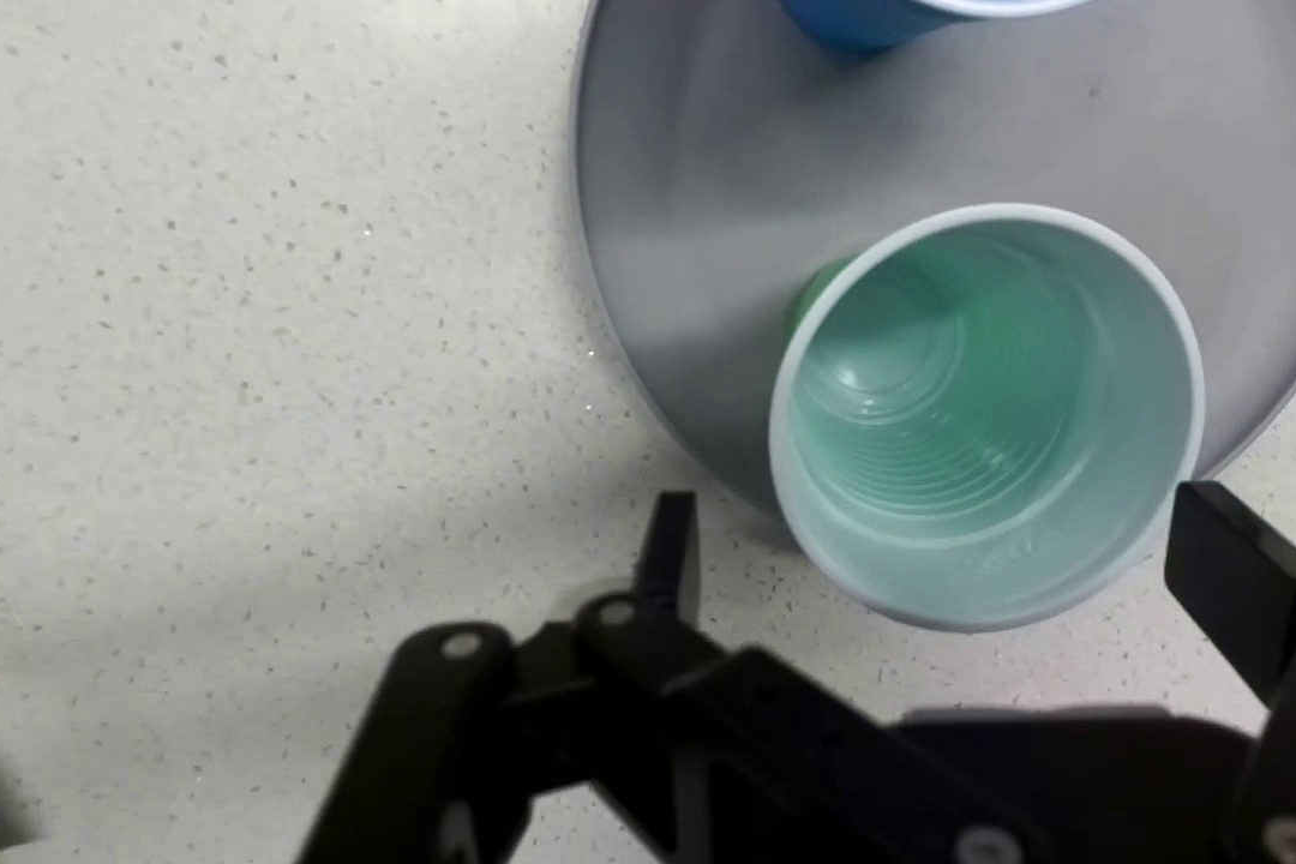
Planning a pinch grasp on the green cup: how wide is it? 9.2 centimeters
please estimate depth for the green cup 26.6 centimeters
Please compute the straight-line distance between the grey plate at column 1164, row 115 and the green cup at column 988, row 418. 12.1 centimeters
